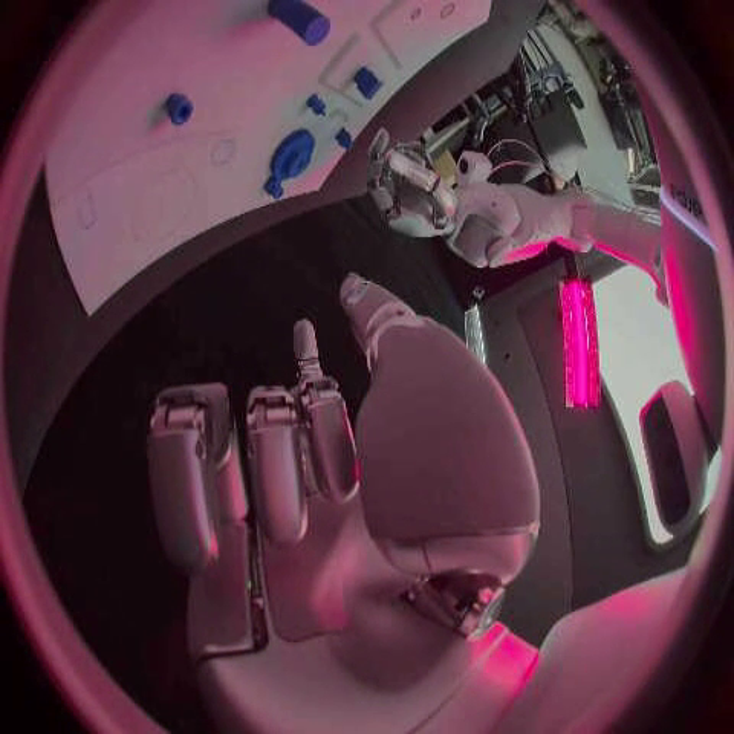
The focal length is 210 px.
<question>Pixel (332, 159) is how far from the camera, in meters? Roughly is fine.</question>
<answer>It's about 0.29 m away.</answer>
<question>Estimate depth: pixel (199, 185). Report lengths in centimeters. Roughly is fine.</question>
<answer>Around 12 cm.</answer>
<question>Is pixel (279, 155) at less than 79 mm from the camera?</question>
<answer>No.</answer>
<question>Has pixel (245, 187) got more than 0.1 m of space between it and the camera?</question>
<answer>Yes.</answer>
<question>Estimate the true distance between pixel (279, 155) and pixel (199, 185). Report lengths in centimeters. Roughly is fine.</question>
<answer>roughly 9 cm</answer>
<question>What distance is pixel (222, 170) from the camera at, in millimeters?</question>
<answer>It's 134 mm away.</answer>
